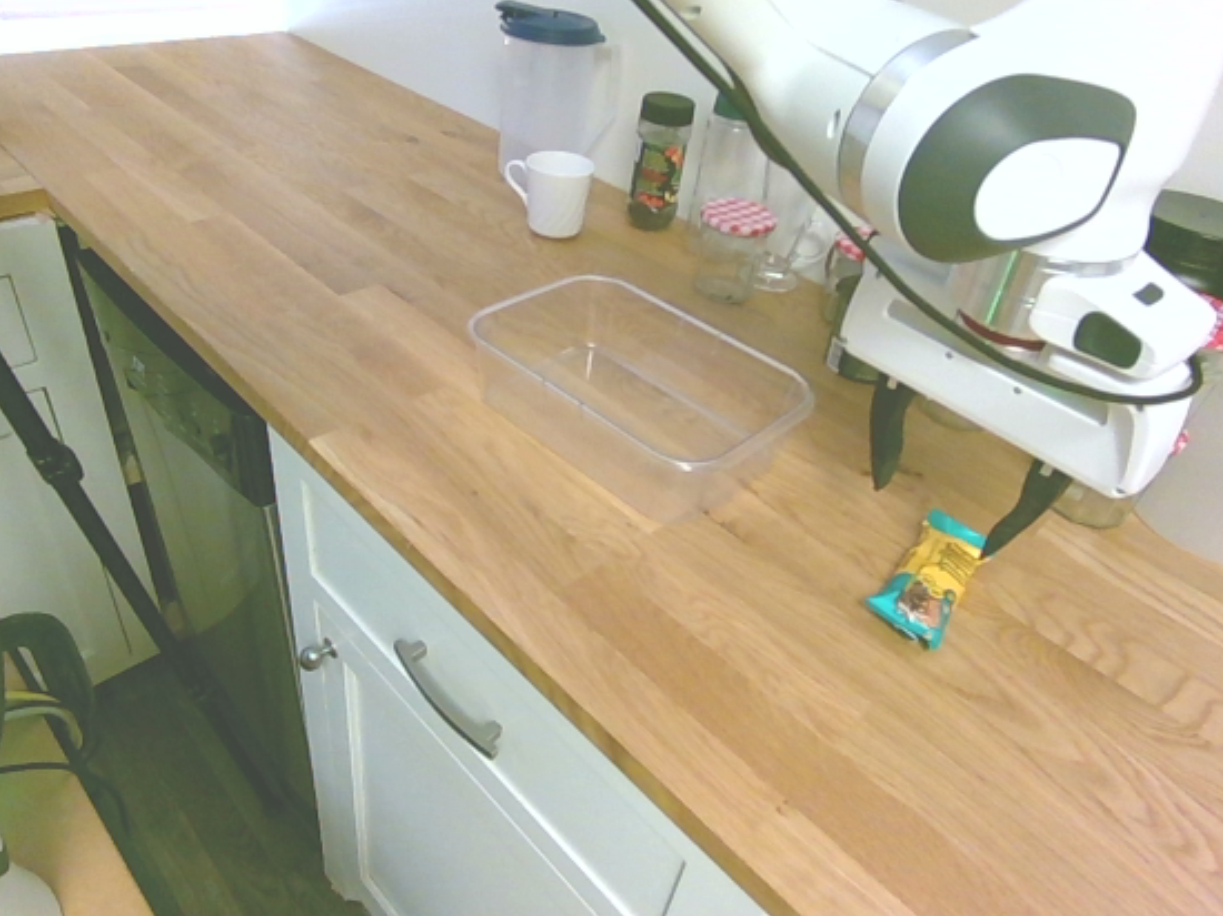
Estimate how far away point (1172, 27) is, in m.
0.360
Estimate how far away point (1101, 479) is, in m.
0.474
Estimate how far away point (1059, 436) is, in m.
0.484
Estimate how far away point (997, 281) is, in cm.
45.1
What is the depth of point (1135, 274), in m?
0.444
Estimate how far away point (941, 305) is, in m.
0.512
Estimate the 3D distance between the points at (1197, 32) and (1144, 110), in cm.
3.3
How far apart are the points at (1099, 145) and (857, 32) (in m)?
0.119
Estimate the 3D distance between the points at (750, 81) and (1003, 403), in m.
0.236
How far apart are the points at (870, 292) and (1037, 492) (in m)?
0.156
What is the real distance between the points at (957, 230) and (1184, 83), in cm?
11.6
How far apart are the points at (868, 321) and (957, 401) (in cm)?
7.5
